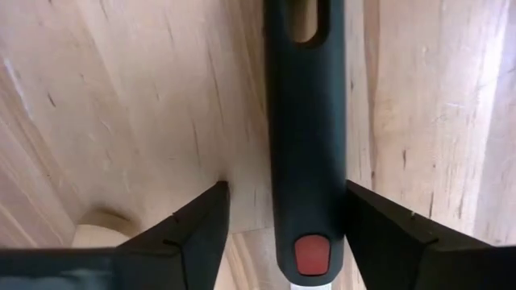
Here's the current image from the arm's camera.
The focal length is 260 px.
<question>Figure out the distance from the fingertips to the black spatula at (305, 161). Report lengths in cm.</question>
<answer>3.1 cm</answer>
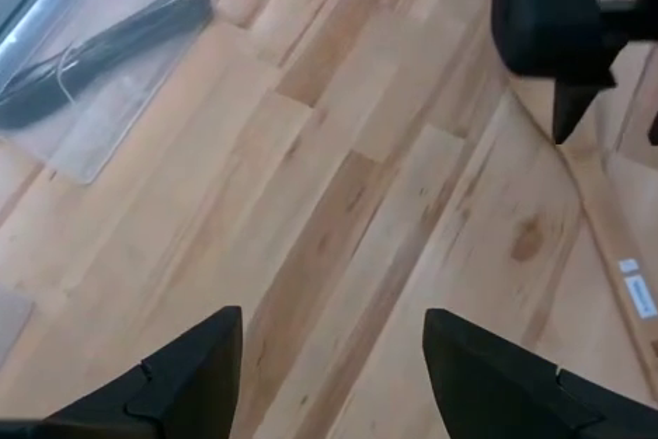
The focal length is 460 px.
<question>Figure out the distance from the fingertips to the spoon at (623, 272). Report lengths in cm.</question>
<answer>31.7 cm</answer>
